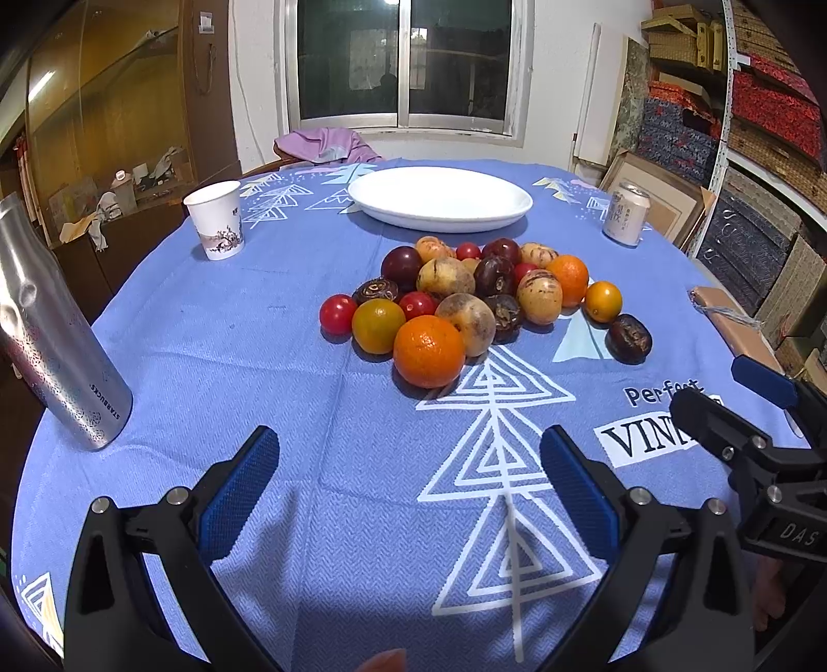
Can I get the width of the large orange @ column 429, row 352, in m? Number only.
0.043
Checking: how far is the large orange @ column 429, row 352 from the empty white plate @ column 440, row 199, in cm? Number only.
34.4
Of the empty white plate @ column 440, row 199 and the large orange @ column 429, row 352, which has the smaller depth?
large orange
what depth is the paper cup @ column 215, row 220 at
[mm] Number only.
296
